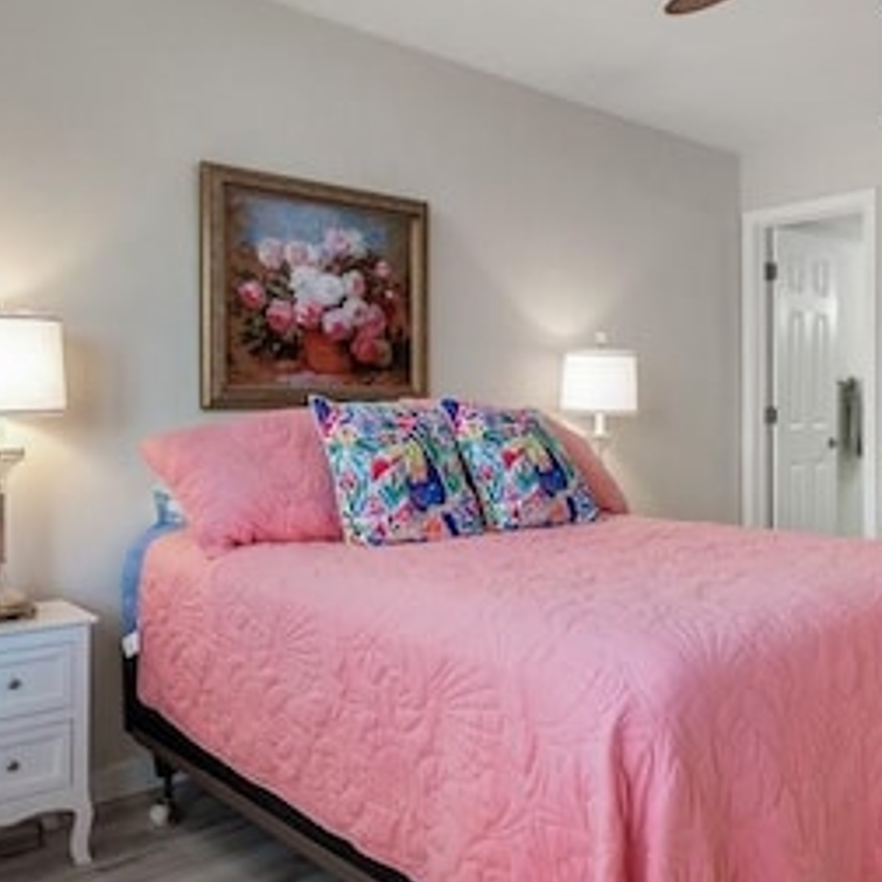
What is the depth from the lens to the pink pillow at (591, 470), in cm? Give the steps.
Edges: (554, 413), (617, 516)
True span across the line of sight ≈ 40.4 cm
Apparent span = √((617 - 554)² + (516 - 413)²) = 121 px
Focal length ≈ 970 px
Depth = focal length · true span / apparent span = 970 · 40.4 / 121 = 323.9 cm
